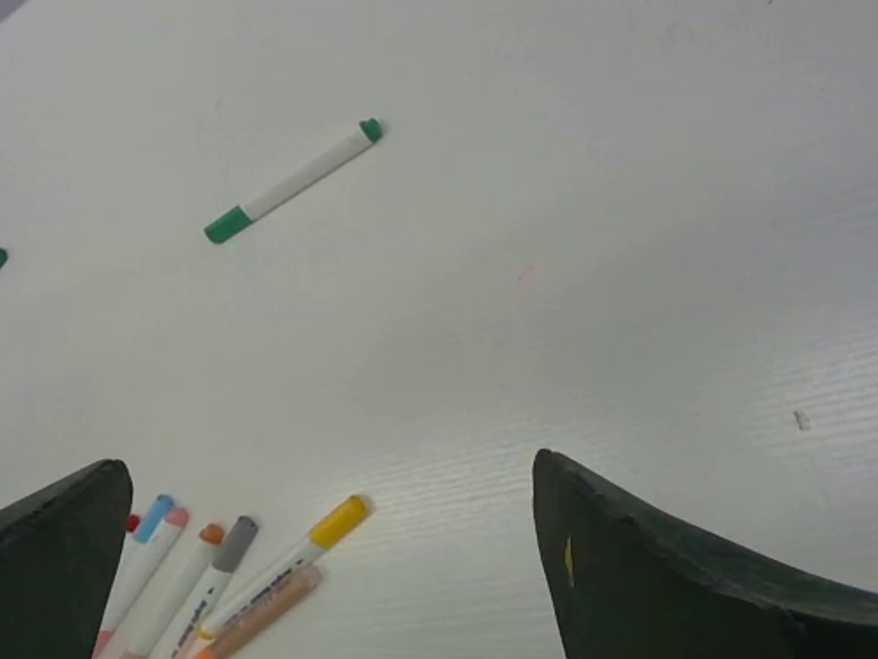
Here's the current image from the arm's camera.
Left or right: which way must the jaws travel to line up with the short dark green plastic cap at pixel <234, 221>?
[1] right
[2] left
2
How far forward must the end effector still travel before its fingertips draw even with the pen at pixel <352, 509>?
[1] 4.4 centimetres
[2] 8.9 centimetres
2
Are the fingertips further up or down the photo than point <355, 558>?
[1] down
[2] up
2
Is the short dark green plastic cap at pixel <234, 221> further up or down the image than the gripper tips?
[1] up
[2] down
1
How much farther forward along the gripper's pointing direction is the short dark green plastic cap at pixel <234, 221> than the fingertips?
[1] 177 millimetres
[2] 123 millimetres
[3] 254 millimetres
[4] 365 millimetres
3
